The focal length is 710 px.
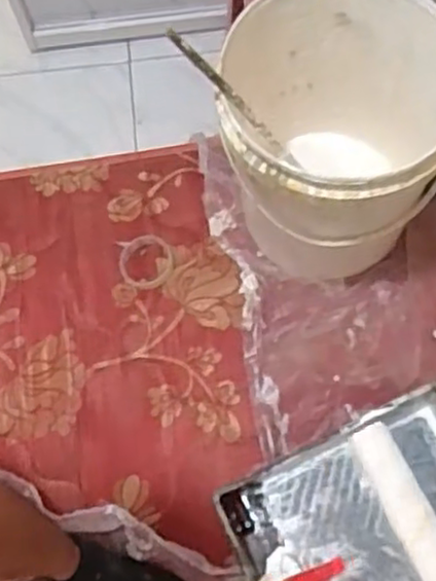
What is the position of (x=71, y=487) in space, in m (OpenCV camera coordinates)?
(-0.214, 0.288, 1.061)

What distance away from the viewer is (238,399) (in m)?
1.053

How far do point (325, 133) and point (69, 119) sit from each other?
0.826 metres

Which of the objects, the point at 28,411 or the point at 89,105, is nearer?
the point at 28,411

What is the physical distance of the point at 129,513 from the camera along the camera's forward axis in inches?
40.49

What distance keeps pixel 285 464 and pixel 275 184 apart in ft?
1.290

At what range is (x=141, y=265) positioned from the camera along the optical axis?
44.54 inches

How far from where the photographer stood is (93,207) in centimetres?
117.7

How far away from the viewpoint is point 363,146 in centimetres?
115.7

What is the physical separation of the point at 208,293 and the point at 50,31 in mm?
989

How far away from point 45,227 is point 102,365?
0.250 meters

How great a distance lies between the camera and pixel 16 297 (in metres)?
1.134

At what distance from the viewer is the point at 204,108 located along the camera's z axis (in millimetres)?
1729

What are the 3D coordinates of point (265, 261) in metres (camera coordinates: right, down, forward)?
(0.076, -0.046, 1.126)

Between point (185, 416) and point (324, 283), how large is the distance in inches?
11.55

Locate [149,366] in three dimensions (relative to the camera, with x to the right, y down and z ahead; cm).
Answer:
(-10.4, 11.5, 109.2)

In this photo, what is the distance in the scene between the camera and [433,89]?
40.25 inches

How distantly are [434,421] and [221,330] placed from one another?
337 mm

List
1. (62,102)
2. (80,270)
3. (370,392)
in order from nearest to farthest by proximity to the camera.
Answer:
1. (370,392)
2. (80,270)
3. (62,102)

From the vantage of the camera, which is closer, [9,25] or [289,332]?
[289,332]

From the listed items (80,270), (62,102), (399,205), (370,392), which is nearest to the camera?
(399,205)

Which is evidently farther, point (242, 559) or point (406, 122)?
point (406, 122)

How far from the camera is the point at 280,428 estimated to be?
1022 millimetres
